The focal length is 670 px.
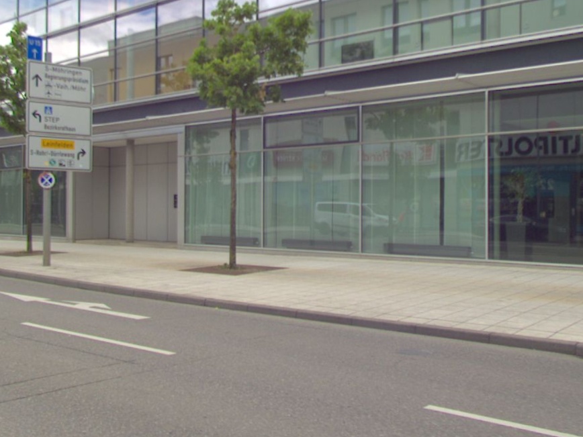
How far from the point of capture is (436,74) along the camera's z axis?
56.3ft

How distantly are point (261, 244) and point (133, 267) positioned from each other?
4.28 meters

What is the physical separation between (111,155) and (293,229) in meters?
11.5

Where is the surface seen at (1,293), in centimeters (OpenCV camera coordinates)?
(-598, 149, 1360)

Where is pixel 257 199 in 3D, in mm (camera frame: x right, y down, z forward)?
(-1096, -586, 21332)

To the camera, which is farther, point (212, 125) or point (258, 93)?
point (212, 125)

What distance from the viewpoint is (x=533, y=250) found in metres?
15.7

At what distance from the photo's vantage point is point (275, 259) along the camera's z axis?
20.1m

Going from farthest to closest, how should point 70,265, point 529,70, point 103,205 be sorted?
point 103,205 > point 70,265 > point 529,70

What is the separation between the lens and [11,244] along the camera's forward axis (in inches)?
1187

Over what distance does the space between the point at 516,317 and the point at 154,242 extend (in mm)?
19398

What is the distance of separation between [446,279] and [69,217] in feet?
59.2

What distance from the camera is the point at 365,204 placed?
1876cm

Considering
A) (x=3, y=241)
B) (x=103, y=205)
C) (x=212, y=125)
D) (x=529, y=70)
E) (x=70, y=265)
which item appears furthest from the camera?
(x=3, y=241)

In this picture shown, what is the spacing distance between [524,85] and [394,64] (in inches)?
135

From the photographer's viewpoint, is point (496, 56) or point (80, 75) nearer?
point (496, 56)

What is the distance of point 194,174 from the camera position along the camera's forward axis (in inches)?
911

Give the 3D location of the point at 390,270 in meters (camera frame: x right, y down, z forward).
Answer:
(2.34, 1.21, 16.21)

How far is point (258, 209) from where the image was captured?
21534mm

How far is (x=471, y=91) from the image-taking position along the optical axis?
16534 millimetres

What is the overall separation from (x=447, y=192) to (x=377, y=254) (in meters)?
2.50

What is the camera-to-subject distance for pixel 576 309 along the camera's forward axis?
1028cm

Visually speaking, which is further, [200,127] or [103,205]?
[103,205]
